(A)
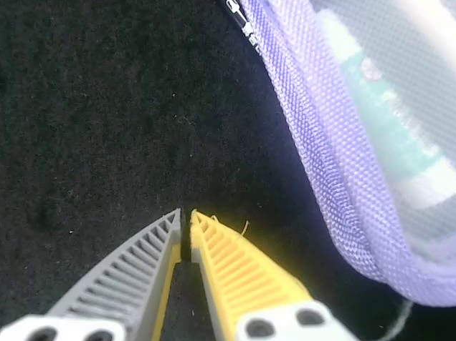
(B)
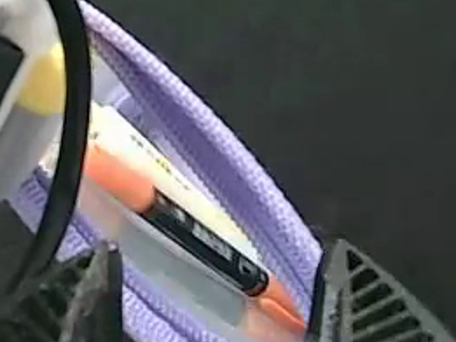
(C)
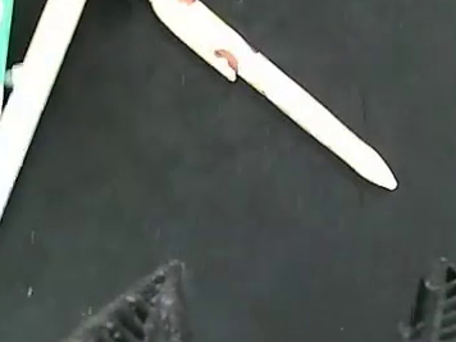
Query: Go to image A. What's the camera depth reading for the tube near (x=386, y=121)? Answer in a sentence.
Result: The picture puts the tube near (x=386, y=121) at a depth of 131 millimetres.
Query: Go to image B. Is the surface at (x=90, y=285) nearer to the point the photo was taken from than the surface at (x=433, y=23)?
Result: Yes
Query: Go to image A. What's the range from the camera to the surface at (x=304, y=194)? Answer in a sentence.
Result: The camera sees the surface at (x=304, y=194) at a depth of 133 millimetres.
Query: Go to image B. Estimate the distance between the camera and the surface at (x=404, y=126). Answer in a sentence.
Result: The surface at (x=404, y=126) has a depth from the camera of 371 millimetres.
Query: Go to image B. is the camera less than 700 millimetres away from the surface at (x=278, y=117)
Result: Yes
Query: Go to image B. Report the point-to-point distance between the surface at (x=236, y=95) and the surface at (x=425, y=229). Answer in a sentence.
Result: The actual distance between the surface at (x=236, y=95) and the surface at (x=425, y=229) is close to 104 millimetres.
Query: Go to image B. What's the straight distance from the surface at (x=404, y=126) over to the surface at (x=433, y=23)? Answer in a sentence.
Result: The actual distance between the surface at (x=404, y=126) and the surface at (x=433, y=23) is close to 56 millimetres.
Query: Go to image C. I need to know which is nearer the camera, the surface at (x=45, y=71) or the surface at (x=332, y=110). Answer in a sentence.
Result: Comparing how far the surface at (x=45, y=71) and the surface at (x=332, y=110) are from the camera, the nearer is the surface at (x=45, y=71).
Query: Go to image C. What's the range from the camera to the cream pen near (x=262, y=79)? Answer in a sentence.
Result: The distance from the camera to the cream pen near (x=262, y=79) is 244 millimetres.
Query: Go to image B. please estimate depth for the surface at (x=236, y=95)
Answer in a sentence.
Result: The picture puts the surface at (x=236, y=95) at a depth of 364 millimetres.
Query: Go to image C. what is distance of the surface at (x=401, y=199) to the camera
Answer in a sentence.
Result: The surface at (x=401, y=199) sits 263 millimetres from the camera.
